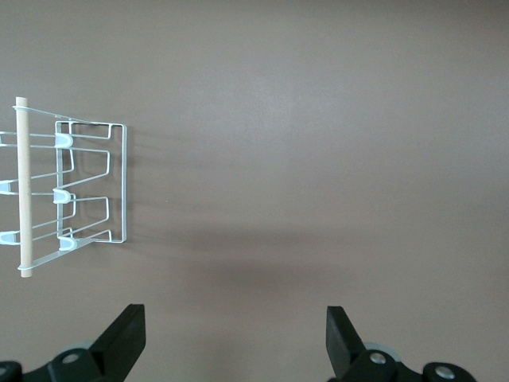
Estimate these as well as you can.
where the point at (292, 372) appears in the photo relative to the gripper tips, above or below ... below
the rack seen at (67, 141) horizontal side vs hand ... left
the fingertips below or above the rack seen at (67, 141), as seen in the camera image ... below
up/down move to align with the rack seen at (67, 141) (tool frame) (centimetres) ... 11.3 up
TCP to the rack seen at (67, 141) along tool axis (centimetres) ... 27.6
